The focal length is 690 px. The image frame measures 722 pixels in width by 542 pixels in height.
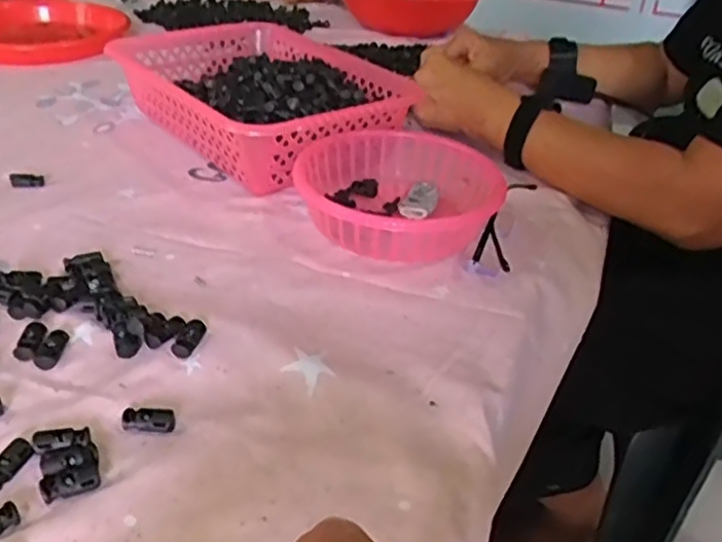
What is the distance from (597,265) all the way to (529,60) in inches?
14.94

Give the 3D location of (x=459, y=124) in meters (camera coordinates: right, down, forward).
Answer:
(0.101, -0.150, 0.705)

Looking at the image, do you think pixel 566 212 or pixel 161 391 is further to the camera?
pixel 566 212

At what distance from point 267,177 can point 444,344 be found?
0.780 ft

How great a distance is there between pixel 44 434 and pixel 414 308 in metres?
0.248

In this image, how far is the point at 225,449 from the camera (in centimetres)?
37.0

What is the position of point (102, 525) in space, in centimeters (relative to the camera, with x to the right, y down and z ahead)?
(-12.3, 12.1, 32.6)

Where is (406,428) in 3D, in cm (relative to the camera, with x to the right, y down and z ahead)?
(2.6, 8.9, 38.7)

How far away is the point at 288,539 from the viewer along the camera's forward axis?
329 millimetres

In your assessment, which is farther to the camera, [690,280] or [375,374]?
[690,280]

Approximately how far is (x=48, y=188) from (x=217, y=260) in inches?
7.56

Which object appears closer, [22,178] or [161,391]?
[161,391]

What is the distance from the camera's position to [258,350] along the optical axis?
434 mm

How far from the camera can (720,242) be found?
60.0cm

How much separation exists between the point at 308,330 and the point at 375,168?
22.4 cm

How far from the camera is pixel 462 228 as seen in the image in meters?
0.501

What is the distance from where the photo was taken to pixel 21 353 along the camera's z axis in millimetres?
414

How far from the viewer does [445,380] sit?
16.52 inches

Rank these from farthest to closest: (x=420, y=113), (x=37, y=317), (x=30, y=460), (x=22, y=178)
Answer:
(x=420, y=113), (x=22, y=178), (x=37, y=317), (x=30, y=460)

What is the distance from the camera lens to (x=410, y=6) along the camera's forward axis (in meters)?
1.084

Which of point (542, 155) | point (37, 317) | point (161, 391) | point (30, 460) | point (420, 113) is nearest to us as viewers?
point (30, 460)

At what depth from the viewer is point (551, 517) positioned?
76.3cm
